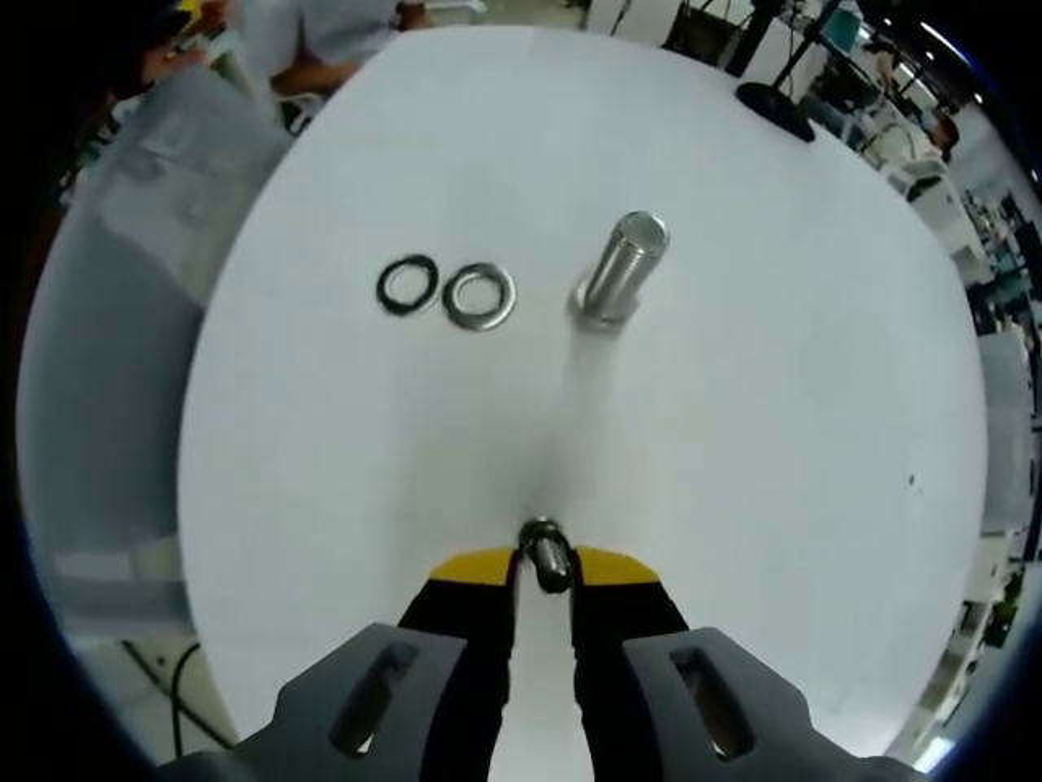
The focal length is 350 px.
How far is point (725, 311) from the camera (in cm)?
16.5
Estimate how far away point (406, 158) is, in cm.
17.6
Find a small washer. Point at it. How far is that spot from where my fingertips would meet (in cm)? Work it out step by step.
Where the fingertips would meet: pixel (542, 556), depth: about 12.5 cm
Small washer: pixel (476, 321), depth: about 15.7 cm
Ahead = object depth - fingertip depth = 15.7 - 12.5 = 3.2 cm
Right of the fingertips: about -3.0 cm
Down from the fingertips: about -9.7 cm
Total distance = sqrt(ahead^2 + right^2 + down^2) = sqrt(3.2^2 + (-3.0)^2 + (-9.7)^2) = 10.6 cm
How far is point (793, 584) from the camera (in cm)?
14.1
